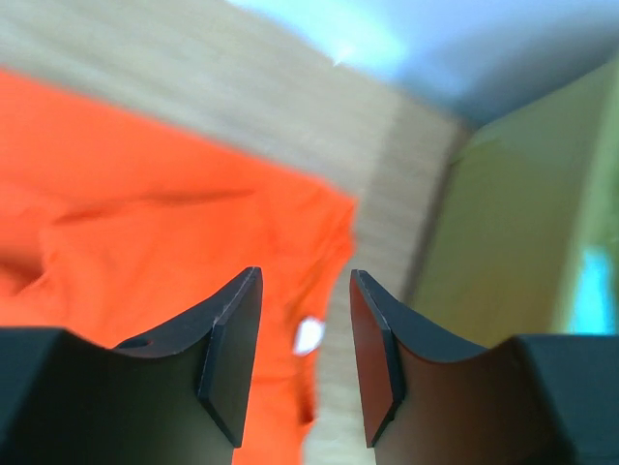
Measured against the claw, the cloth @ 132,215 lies left.
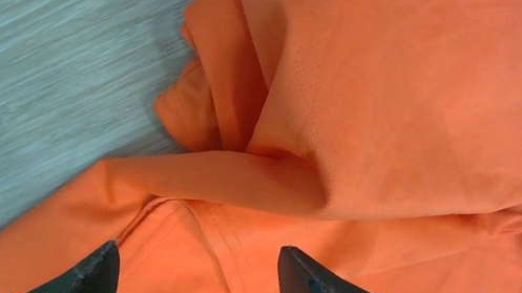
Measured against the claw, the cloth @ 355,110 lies right.
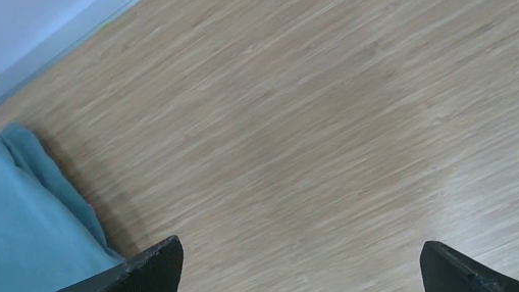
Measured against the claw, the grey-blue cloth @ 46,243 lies left.
